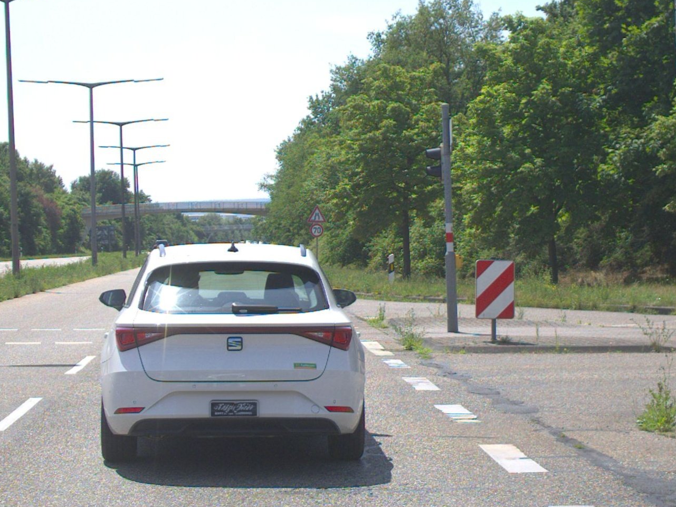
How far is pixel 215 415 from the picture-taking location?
10.7 metres

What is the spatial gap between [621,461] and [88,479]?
354cm

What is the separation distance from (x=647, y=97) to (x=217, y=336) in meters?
39.4

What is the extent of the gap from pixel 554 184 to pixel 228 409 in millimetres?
37920

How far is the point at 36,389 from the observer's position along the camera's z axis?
17581 millimetres

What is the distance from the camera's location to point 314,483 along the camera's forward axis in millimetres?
11018

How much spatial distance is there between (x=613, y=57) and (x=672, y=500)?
1601 inches

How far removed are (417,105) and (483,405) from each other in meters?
41.5

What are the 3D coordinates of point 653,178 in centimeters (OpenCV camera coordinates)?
(823, -195, 4758)

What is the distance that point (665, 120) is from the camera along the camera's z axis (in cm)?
4839

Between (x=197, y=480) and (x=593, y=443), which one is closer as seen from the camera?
(x=197, y=480)

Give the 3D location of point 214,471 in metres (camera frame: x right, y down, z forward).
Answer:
(-0.78, 1.37, 11.38)

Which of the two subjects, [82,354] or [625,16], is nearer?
[82,354]

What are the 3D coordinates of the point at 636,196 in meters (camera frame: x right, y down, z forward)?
(8.35, -1.59, 50.92)

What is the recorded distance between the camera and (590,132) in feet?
162

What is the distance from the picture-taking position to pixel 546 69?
50.0 m

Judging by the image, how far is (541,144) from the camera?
4963 centimetres

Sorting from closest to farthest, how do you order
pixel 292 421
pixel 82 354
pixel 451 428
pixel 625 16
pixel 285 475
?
pixel 292 421 < pixel 285 475 < pixel 451 428 < pixel 82 354 < pixel 625 16

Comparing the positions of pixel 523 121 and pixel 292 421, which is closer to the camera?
pixel 292 421

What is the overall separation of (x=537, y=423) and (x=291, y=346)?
4.18m

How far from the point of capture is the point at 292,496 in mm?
10518

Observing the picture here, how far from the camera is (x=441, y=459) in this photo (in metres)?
12.3

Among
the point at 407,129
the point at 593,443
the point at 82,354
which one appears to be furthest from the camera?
the point at 407,129
